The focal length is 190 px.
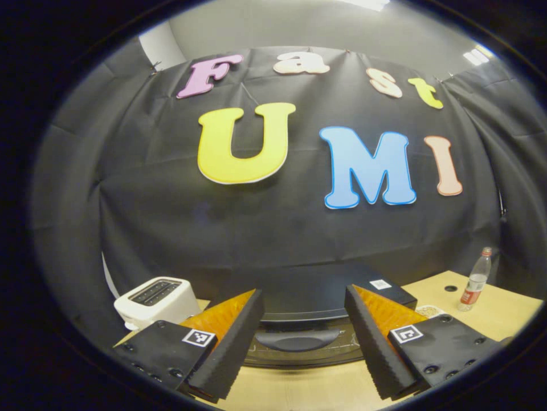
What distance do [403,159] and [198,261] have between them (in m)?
0.856

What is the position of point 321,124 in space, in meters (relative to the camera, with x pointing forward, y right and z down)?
(0.579, 0.163, -0.331)

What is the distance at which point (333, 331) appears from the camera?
19.0 cm

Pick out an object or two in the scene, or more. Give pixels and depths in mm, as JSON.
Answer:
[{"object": "electric oven", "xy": [307, 320], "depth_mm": 208}]

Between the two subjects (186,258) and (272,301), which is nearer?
(272,301)

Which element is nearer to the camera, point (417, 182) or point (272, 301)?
point (272, 301)

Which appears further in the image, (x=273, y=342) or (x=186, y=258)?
(x=186, y=258)

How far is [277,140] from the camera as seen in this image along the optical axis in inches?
22.29

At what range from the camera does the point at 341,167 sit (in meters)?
0.557

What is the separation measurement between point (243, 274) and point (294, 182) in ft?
1.104

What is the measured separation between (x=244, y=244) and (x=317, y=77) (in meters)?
0.836

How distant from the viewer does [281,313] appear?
0.231 meters

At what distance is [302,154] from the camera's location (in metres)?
0.566

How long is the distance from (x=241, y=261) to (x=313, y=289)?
290mm

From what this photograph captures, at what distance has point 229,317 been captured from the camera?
101 mm

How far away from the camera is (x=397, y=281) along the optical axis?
0.504 meters

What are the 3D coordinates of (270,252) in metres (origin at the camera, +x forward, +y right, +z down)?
(0.540, -0.010, 0.160)

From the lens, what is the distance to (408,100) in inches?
22.72
